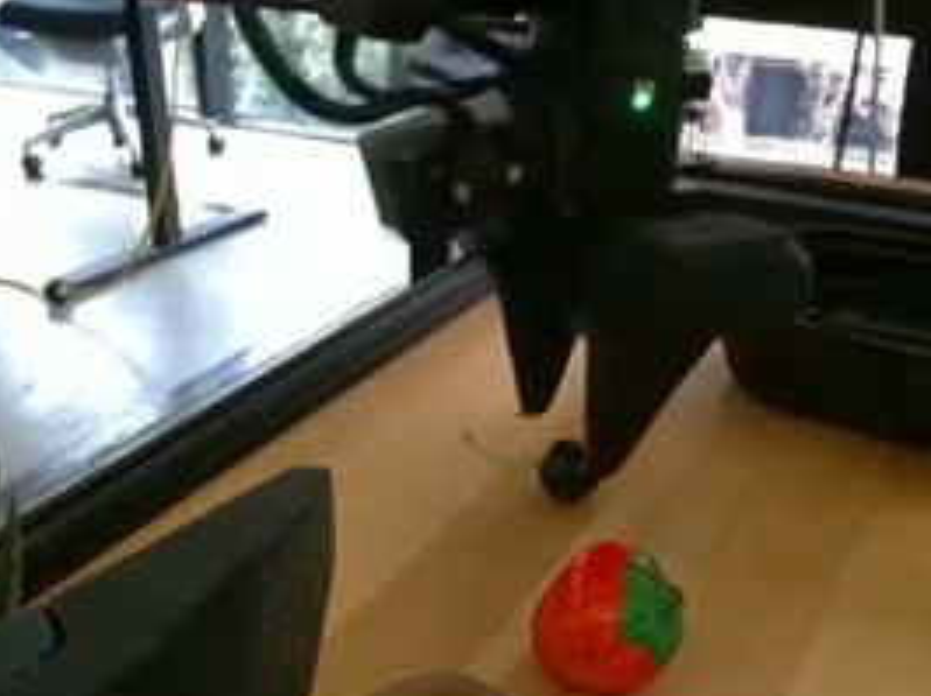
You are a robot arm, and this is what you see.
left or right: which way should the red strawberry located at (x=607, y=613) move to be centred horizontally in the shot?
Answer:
left
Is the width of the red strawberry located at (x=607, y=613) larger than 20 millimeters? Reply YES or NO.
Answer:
YES.
